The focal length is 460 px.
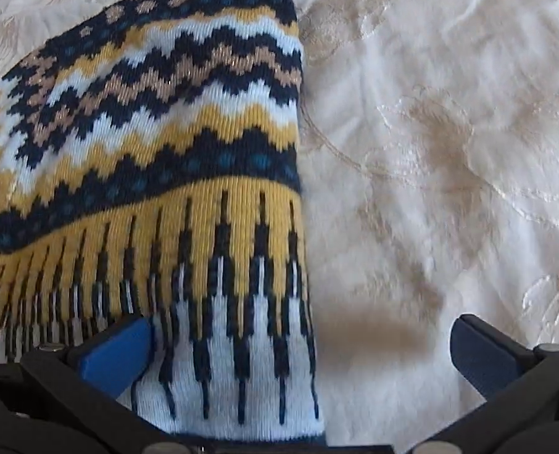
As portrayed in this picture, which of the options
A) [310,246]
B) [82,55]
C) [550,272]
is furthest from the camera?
[82,55]

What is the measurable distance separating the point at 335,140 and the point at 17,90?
0.590 feet

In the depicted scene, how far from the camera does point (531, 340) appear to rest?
0.446 ft

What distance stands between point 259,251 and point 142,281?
1.73 inches

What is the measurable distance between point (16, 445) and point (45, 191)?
0.527 ft

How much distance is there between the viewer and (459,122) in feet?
0.580

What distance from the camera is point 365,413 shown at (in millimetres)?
144

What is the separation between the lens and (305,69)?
0.694ft

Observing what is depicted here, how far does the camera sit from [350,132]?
19.1cm

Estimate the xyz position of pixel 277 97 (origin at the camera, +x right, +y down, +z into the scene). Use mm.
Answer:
(-1, -51, 177)

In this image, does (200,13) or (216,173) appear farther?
(200,13)

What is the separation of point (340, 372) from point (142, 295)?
0.242 ft

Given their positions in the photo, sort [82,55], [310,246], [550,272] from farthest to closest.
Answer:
[82,55] → [310,246] → [550,272]

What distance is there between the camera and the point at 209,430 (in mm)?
140

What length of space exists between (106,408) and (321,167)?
5.49 inches

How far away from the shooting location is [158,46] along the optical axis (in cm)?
19.7

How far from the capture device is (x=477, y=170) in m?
0.165

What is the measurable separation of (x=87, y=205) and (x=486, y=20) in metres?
0.202

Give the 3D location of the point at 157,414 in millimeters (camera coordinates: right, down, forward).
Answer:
(-42, 64, 145)

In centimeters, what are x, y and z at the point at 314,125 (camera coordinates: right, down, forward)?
(1.5, -4.4, 19.8)

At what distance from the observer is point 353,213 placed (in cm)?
17.6

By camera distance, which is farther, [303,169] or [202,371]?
[303,169]
